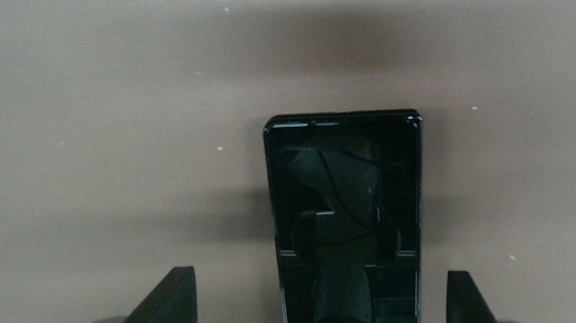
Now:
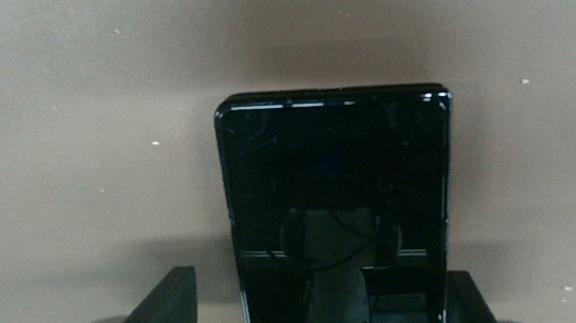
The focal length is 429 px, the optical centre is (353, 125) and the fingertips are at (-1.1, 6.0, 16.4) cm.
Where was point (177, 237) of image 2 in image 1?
[224, 188]
